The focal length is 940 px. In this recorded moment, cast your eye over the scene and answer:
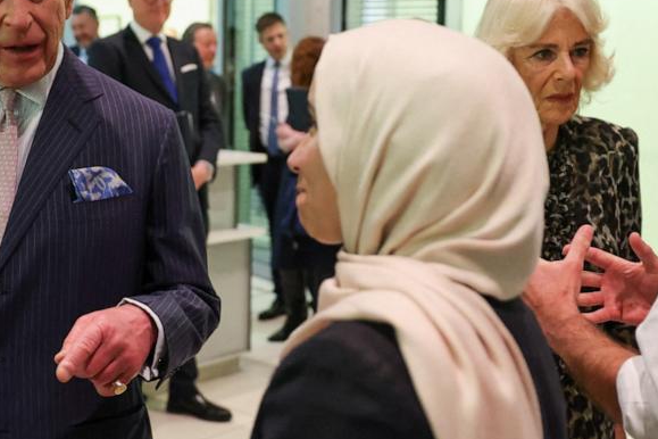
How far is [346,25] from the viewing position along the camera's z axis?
713cm

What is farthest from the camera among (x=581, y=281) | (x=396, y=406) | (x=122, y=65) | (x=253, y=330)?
(x=253, y=330)

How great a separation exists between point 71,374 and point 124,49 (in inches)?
132

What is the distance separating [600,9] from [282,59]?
4756mm

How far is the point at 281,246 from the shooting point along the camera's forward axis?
5.54 meters

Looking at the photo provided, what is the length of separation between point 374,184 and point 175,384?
3.78 metres

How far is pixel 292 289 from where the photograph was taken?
18.8ft

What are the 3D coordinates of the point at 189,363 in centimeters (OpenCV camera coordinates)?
(-67, 69, 447)

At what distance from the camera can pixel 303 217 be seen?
44.4 inches

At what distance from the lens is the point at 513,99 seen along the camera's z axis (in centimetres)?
97

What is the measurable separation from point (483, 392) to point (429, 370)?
0.08m

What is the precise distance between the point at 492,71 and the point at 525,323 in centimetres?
29

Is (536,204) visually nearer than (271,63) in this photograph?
Yes

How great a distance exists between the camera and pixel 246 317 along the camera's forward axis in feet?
17.2

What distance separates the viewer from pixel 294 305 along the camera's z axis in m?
5.75

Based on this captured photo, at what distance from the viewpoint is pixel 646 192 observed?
572cm

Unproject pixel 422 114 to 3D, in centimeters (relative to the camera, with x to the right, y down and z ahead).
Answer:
(9, -10, 92)

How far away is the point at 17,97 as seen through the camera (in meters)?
1.58

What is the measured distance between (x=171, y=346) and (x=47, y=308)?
0.68 feet

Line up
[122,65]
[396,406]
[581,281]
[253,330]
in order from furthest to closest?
[253,330] → [122,65] → [581,281] → [396,406]

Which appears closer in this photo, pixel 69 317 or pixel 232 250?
pixel 69 317

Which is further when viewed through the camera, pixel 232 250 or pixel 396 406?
pixel 232 250

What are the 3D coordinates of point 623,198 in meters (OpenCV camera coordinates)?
(0.62, -0.04, 1.98)
